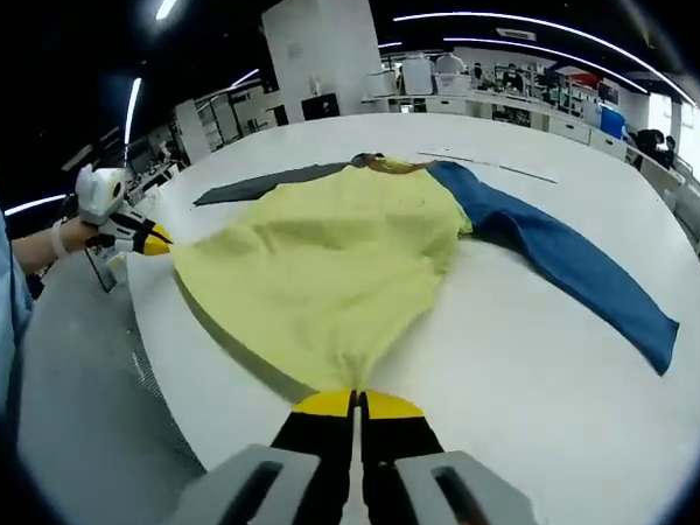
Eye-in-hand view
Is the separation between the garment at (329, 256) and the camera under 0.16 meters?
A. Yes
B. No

B

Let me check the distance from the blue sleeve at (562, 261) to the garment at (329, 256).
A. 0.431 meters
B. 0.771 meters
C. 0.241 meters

C

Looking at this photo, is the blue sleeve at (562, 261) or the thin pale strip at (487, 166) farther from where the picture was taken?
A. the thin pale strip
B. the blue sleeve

A

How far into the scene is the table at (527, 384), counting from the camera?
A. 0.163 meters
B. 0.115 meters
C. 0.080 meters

B

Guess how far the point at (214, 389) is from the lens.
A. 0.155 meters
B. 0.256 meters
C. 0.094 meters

A

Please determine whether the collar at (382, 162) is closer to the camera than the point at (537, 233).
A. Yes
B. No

B

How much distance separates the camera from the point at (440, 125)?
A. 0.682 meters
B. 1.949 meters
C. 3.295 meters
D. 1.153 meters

A

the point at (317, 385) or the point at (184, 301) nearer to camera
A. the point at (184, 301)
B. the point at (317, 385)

B

